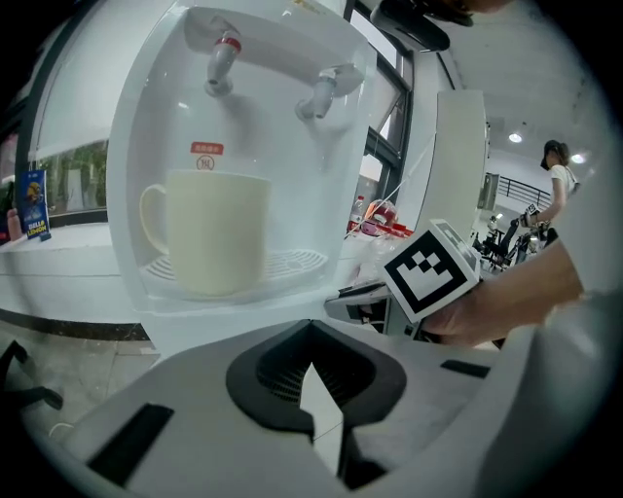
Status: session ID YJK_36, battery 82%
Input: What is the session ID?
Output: YJK_36
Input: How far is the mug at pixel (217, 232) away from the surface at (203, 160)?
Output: Approximately 10.9 cm.
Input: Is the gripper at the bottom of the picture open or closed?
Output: It looks closed.
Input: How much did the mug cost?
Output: I can't tell the mug's price from a photo.
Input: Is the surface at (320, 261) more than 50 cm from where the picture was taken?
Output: No.
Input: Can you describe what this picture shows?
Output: A fisheye view over a gripper shows a cream mug on the tray of a white water dispenser, with a forearm beside a black-and-white marker cube on the right and a person in a cap in the background.
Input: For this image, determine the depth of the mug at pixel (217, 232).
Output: Approximately 8.2 cm.
